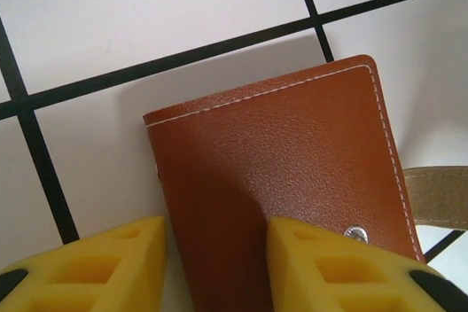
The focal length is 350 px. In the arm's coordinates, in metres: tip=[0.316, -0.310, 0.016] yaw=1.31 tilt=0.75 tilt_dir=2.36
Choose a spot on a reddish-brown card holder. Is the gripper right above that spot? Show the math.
Reddish-brown card holder: pixel (284, 146)
Spot straight below the gripper: (217, 232)
Error right in the image ≈ 0.017 m
Error up in the image ≈ 0.023 m
Image right, in the arm's axes = (cos(yaw), sin(yaw)) = (cos(1.31), sin(1.31)) = (0.258, 0.966)
Image up, in the arm's axes = (-sin(yaw), cos(yaw)) = (-0.966, 0.258)
Move = error right * image right + error up * image up = 0.017 * (0.258, 0.966) + 0.023 * (-0.966, 0.258) = (-0.018, 0.022) m
Goal = tip + move = (0.316, -0.310) + (-0.018, 0.022) = (0.298, -0.288) m
Distance to move = sqrt((-0.018)^2 + 0.022^2) = 0.028 m
Lined up (within 0.02 m)? 0.028 >= 0.02, so no
